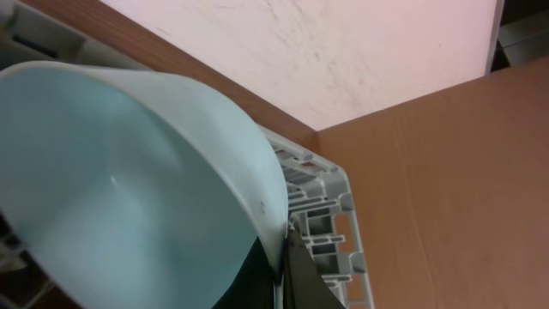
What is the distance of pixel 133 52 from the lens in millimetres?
310

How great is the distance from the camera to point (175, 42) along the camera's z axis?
1.180 ft

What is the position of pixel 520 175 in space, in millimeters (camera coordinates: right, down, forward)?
(410, 37, 455)

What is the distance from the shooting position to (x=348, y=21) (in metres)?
0.355

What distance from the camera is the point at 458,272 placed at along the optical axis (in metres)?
0.475

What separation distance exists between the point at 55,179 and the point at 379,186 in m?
0.561

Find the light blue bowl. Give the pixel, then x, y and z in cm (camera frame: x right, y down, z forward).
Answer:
(129, 189), at (-6.9, 1.7, 13.4)

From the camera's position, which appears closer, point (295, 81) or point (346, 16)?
point (346, 16)

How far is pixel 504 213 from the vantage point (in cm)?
45.6

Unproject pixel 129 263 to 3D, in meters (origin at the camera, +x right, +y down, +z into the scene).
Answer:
(-0.070, 0.054, 0.135)

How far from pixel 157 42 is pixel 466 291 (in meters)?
0.609

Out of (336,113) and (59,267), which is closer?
(59,267)

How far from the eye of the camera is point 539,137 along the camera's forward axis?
1.482 ft

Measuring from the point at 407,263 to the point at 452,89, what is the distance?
0.347 meters

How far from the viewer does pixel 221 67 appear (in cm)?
41.7

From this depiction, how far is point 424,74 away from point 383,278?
0.391 metres

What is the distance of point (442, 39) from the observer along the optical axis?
16.33 inches
